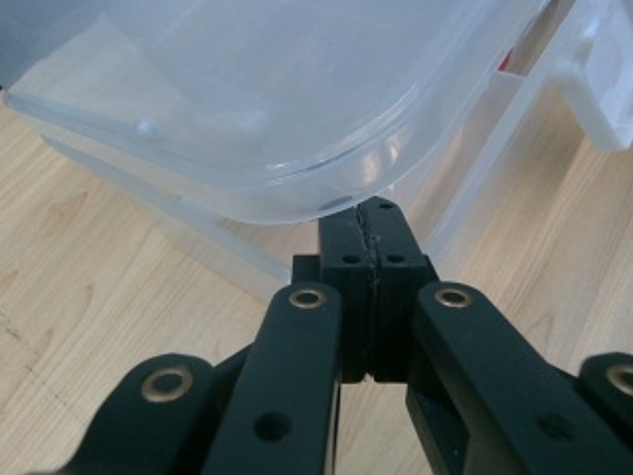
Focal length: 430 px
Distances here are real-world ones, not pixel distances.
est. distance pixel (196, 285) to pixel (54, 319): 8.9 centimeters
pixel (463, 256) depth from viewpoint: 22.1 centimeters
pixel (457, 270) distance from viewpoint: 21.8 centimeters
